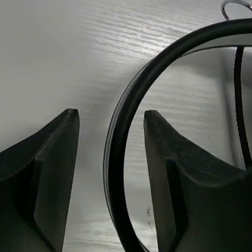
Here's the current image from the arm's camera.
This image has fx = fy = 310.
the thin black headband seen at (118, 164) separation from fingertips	3 cm
